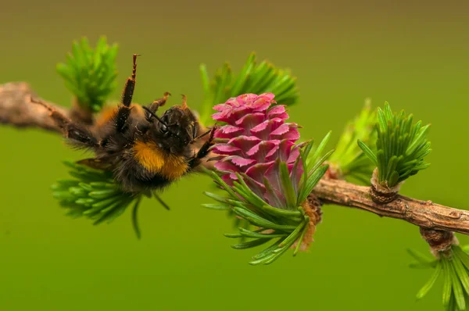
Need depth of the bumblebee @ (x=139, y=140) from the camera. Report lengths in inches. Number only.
4
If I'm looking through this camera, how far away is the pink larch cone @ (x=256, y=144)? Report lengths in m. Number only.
0.09
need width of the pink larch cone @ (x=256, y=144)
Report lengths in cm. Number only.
1
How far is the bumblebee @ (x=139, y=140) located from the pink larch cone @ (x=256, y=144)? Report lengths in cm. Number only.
2
